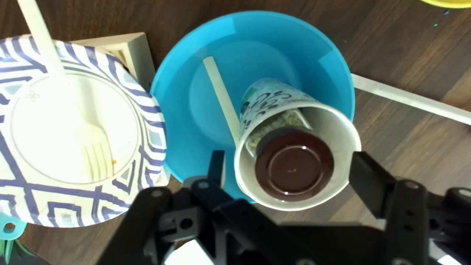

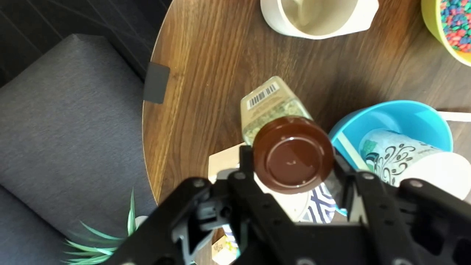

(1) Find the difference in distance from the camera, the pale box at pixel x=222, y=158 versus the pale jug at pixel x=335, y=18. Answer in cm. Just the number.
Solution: 10.7
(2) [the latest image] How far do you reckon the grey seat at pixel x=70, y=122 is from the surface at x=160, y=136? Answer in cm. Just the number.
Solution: 79.5
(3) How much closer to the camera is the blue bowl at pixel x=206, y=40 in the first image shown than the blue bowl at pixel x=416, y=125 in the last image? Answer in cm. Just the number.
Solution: 15.6
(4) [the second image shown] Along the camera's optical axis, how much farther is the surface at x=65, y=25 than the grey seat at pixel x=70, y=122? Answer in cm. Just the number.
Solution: 23.6
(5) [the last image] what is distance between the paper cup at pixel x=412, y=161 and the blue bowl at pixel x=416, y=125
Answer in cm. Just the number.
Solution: 10.1
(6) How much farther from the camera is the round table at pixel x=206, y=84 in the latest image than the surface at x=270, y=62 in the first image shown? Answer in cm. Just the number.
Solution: 8.8
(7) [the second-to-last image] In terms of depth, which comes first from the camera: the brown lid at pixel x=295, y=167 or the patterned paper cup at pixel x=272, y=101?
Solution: brown lid
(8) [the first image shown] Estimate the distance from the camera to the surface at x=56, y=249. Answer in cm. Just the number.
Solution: 36.1
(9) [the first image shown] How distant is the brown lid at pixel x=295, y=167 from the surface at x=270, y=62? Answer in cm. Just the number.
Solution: 14.9
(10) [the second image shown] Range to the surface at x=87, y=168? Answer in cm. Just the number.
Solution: 105.4
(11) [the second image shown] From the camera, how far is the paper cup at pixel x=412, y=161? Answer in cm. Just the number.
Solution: 29.7
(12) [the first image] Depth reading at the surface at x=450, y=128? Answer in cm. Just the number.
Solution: 33.2
